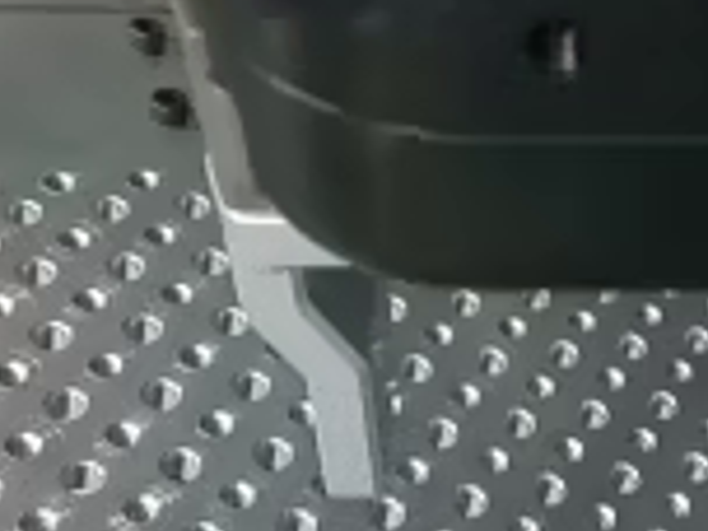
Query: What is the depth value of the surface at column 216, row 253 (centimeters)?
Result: 35.7 cm
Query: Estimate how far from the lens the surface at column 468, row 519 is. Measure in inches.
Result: 12.2 in
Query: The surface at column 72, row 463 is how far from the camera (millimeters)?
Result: 304 mm
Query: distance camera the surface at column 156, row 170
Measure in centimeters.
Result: 37.3 cm
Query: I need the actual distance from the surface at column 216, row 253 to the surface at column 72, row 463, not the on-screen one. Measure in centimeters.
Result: 7.4 cm
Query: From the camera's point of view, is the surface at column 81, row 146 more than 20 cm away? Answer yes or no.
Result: yes
